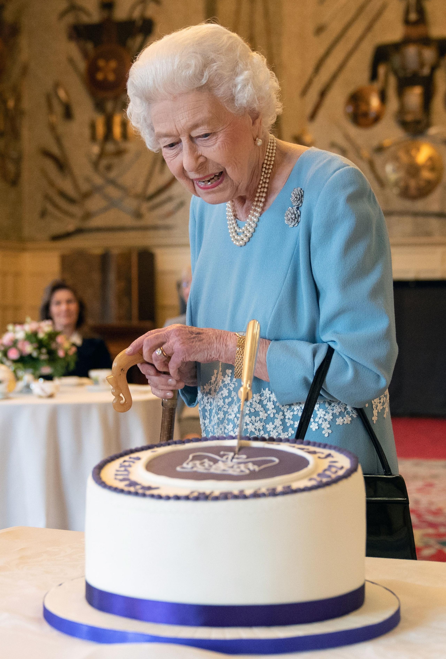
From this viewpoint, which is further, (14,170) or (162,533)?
(14,170)

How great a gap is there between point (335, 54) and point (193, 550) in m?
9.62

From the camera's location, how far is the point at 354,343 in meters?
1.22

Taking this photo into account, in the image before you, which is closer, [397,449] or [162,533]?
[162,533]

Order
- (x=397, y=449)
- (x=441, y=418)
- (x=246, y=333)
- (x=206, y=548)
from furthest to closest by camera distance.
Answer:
1. (x=441, y=418)
2. (x=397, y=449)
3. (x=246, y=333)
4. (x=206, y=548)

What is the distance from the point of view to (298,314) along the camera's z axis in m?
1.37

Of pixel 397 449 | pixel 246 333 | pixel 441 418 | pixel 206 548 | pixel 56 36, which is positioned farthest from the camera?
pixel 56 36

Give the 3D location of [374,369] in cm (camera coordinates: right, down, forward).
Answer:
(26, 7, 122)

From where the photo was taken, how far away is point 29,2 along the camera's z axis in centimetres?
1034

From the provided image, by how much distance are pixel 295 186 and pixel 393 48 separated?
344 inches

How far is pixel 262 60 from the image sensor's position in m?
1.45

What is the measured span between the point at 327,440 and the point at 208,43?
76cm

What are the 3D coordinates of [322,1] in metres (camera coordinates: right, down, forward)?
(1.31, -4.31, 9.39)

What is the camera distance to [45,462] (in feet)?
11.4

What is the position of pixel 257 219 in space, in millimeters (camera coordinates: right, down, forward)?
(72, -231, 1504)

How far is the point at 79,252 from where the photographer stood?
9.96 m

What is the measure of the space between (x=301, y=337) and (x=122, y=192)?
9.04 meters

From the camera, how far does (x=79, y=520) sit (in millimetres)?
3508

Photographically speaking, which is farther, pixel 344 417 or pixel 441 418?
pixel 441 418

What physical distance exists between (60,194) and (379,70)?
4.69 metres

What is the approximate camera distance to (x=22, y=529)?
1179 millimetres

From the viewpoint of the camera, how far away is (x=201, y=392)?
157 centimetres

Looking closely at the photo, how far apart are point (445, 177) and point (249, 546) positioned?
9087 millimetres
